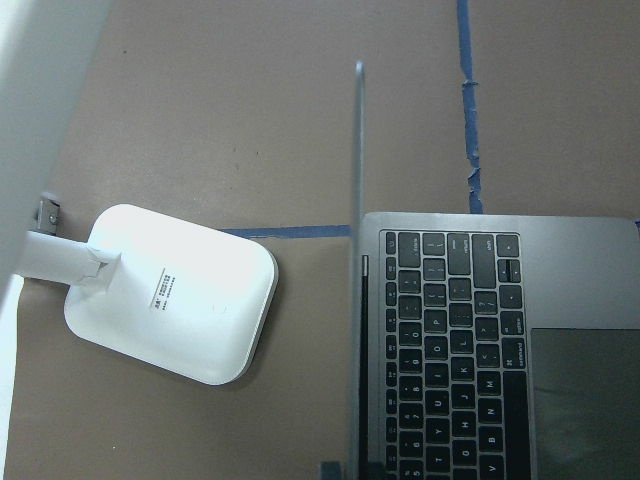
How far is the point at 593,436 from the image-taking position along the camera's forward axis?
329 millimetres

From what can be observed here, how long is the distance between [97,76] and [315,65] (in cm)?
22.0

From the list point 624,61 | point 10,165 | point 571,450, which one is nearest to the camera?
point 10,165

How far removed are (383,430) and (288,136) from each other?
25.7cm

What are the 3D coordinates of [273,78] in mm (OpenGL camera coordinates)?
(-44, 153, -432)

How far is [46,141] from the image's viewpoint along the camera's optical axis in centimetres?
15.4

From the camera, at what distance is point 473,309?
35.7 centimetres

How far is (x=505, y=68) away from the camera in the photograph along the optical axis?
0.40m

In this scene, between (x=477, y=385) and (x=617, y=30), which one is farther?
(x=617, y=30)

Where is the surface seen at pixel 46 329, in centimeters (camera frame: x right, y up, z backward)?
(-24.6, -7.8, -41.6)

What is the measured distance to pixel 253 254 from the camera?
38.5cm

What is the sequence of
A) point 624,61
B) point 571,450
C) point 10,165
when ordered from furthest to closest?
point 624,61
point 571,450
point 10,165

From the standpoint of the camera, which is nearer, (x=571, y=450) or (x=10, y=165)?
(x=10, y=165)

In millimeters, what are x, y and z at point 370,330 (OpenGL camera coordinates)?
(39, -68, -362)

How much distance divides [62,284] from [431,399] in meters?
0.34

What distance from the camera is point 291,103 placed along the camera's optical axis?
425 mm

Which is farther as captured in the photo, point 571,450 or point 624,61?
point 624,61

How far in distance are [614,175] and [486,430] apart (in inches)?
8.79

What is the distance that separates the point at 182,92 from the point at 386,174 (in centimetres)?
21.2

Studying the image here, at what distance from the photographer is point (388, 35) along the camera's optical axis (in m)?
0.42

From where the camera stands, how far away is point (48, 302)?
1.381ft

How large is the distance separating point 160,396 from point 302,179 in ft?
0.72

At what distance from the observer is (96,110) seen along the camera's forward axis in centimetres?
45.4
